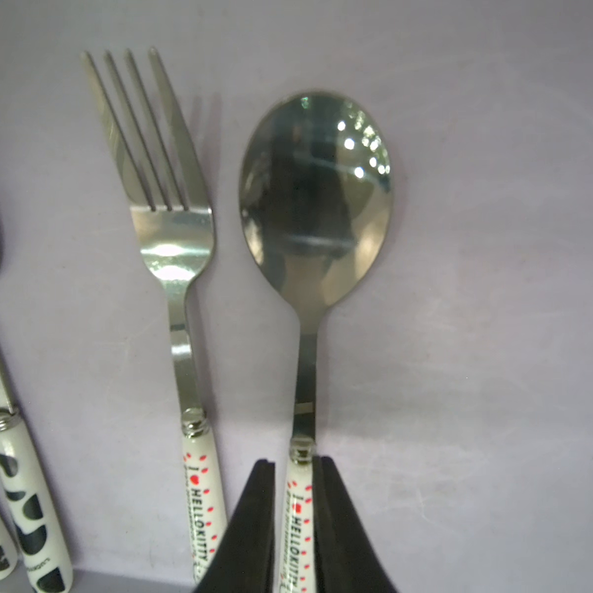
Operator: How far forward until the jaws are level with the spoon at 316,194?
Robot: 2 cm.
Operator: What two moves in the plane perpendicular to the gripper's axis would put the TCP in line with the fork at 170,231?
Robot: 3 cm left, then 6 cm up.
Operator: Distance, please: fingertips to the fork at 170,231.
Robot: 7 cm.
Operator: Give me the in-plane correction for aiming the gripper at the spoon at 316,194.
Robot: 1 cm right, then 7 cm up.
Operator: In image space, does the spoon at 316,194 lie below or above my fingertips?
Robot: Above.
